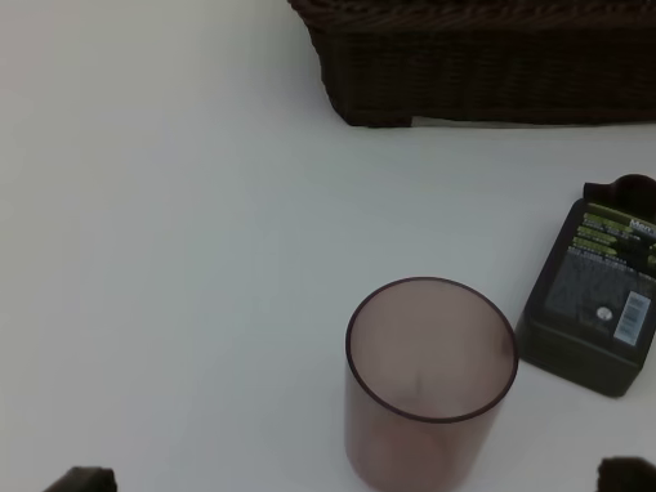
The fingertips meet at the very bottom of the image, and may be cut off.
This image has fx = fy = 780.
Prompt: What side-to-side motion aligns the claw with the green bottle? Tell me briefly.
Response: Looks like 13 centimeters to the right.

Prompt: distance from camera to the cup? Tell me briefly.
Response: 36 centimeters, roughly.

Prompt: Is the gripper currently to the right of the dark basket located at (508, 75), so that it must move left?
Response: Nope

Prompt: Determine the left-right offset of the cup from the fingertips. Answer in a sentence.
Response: That's 4 centimeters to the right.

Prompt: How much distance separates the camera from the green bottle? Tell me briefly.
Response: Somewhere near 40 centimeters.

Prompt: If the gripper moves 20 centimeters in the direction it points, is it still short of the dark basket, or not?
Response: Yep

